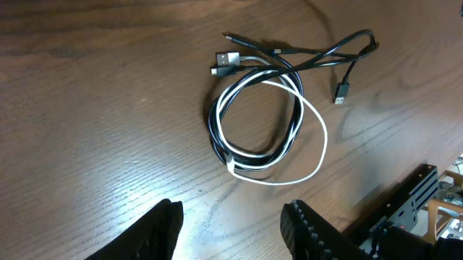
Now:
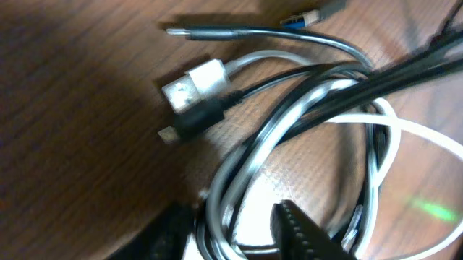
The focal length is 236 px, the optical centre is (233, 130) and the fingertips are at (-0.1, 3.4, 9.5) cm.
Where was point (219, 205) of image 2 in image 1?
[224, 100]
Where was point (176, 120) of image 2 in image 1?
[217, 67]
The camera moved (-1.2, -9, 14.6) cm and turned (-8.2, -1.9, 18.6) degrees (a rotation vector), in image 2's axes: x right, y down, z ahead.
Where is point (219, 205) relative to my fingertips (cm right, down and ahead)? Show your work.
Same point in image 1: (224, 100)
Lens distortion: small
With the camera's turn undone = (224, 100) rotated by (8.2, 1.9, -18.6) degrees = (217, 69)
Disparity in y = 69 − 205 = -136 px
Pixels from centre = 69 − 130 = -61 px
Depth = (focal length × move down − pixels from centre × move ahead) / disparity = (236 × (-9) − (-61) × 14.6) / (-136) = (-2124 − (-890.6)) / (-136) = -1233.4 / (-136) = 9.1 cm
Right of the camera = (x − centre x) × depth / focal length = (219 − 233) × 9.1 / 236 = -0.5 cm
Down from the camera = (y − centre y) × depth / focal length = (205 − 130) × 9.1 / 236 = 2.9 cm
Offset = (right, down, depth) − fingertips = (-0.5, 2.9, 9.1) − (-0.1, 3.4, 9.5) = (-0.4, -0.5, -0.4) cm
Between the fingers? yes
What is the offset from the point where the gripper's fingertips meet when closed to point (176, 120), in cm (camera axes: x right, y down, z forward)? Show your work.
Same point in image 1: (217, 67)
Lens distortion: small
With the camera's turn undone = (217, 67) rotated by (8.2, 1.9, -18.6) degrees = (198, 38)
Disparity in y = 38 − 120 = -82 px
Pixels from centre = 38 − 130 = -92 px
Depth = (focal length × move down − pixels from centre × move ahead) / disparity = (236 × (-9) − (-92) × 14.6) / (-82) = (-2124 − (-1343.2)) / (-82) = -780.8 / (-82) = 9.5 cm
Right of the camera = (x − centre x) × depth / focal length = (176 − 233) × 9.5 / 236 = -2.3 cm
Down from the camera = (y − centre y) × depth / focal length = (120 − 130) × 9.5 / 236 = -0.4 cm
Offset = (right, down, depth) − fingertips = (-2.3, -0.4, 9.5) − (-0.1, 3.4, 9.5) = (-2.2, -3.8, 0.0) cm
Between the fingers? no
